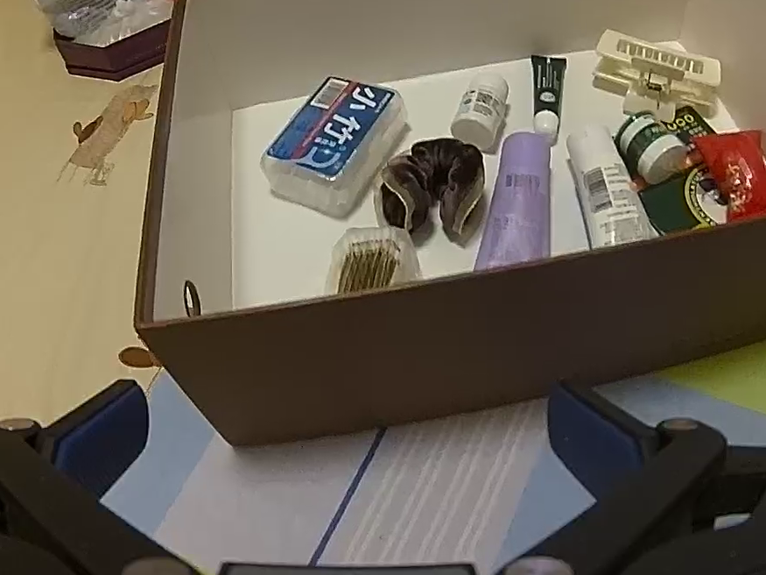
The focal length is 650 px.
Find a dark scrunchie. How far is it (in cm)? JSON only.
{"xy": [442, 171], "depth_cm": 35.1}
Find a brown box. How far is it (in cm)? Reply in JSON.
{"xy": [277, 360], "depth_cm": 23.2}
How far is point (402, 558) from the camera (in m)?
0.255
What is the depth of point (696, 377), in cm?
28.3
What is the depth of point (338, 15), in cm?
39.6
